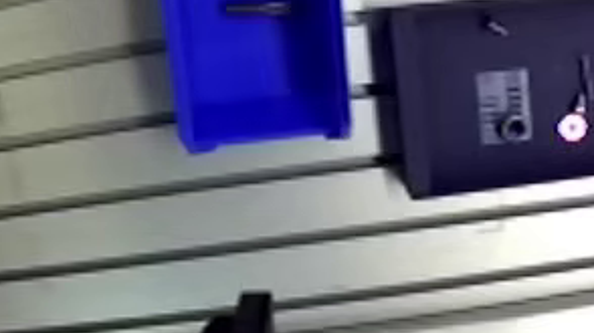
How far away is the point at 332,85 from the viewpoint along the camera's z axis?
1.560 ft

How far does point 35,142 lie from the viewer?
53.2 centimetres

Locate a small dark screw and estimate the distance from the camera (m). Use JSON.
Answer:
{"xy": [578, 81], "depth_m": 0.513}

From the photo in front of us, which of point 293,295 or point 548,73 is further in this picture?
point 293,295

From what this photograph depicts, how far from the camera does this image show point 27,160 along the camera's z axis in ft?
1.74

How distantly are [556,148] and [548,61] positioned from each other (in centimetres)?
6.3

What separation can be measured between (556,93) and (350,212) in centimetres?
16.7

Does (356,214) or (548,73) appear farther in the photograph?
(356,214)

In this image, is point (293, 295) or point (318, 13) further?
point (293, 295)

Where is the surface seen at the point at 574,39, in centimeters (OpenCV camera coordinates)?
(19.0, -9.0, 50.6)

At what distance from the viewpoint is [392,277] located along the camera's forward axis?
0.56m

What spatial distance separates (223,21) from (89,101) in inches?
4.24

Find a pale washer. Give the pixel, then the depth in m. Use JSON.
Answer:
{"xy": [570, 128], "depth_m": 0.519}

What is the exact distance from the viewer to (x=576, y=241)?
553 mm

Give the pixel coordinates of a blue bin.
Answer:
(207, 75)

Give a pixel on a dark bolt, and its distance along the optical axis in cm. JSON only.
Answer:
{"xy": [257, 9], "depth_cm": 49.3}

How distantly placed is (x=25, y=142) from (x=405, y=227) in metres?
0.28

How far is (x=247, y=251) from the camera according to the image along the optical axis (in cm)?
55.2

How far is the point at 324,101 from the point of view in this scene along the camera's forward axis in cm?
49.8

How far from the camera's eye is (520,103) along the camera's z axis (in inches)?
20.36

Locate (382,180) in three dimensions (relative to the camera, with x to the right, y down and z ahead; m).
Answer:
(0.060, 0.010, 0.538)
